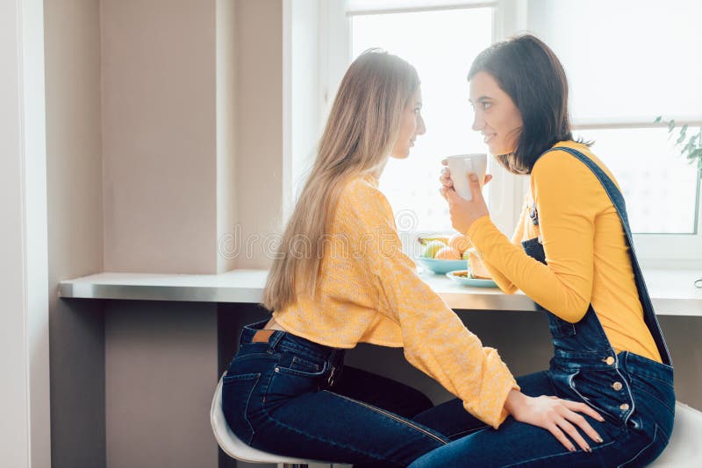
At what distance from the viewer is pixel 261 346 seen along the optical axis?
979mm

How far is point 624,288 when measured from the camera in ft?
2.89

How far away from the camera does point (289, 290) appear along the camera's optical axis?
1012 mm

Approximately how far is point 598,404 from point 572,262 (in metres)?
0.24

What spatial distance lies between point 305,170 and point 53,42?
72 centimetres

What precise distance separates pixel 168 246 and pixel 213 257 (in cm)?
14

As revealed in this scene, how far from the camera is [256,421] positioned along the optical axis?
0.91 metres

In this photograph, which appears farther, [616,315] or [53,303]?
[53,303]

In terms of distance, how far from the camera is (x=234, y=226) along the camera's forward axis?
5.08ft

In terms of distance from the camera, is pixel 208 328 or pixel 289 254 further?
pixel 208 328

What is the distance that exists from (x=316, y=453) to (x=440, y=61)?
1258mm

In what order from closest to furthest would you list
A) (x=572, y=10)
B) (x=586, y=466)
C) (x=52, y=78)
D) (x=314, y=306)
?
(x=586, y=466) < (x=314, y=306) < (x=52, y=78) < (x=572, y=10)

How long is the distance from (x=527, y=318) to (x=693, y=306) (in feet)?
1.53

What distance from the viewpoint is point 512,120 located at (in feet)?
3.33

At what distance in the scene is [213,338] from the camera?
4.70ft

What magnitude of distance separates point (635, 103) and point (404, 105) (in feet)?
2.95

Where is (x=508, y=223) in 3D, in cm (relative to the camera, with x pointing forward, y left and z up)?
(160, -49, 3)

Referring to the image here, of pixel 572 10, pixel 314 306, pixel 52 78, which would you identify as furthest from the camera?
pixel 572 10

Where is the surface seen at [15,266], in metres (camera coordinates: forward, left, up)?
(1.17, 0.76, -0.07)

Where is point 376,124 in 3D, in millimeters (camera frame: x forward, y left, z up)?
(1037, -51, 221)

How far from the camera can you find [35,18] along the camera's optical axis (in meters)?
1.17

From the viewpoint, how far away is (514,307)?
110 centimetres

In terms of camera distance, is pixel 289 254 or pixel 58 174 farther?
pixel 58 174
